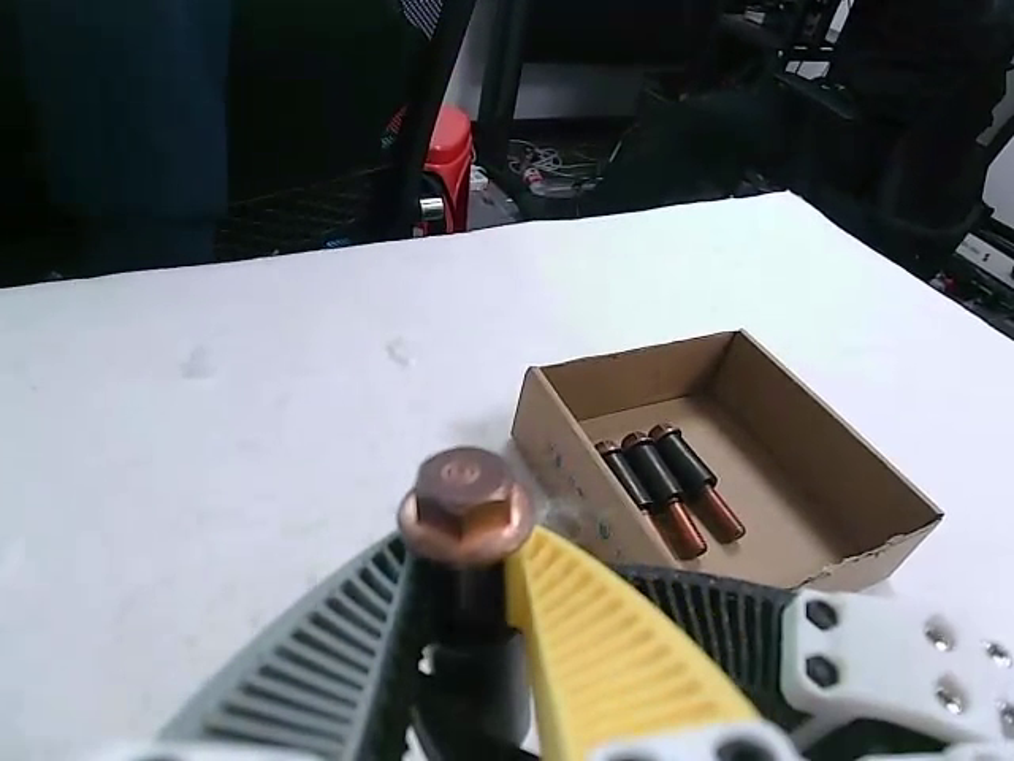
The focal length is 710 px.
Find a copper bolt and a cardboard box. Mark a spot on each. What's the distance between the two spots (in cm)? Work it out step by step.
Copper bolt: at (466, 514), depth ≈ 11.1 cm
Cardboard box: at (832, 519), depth ≈ 38.7 cm
Gap across the image ≈ 18.8 cm
Depth gap = 38.7 − 11.1 = 27.6 cm
Distance = √(gap across the image² + depth gap²) = √(18.8² + 27.6²) = 33.4 cm
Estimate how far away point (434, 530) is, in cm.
11.5
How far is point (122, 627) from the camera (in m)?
0.29
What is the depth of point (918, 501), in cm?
34.8
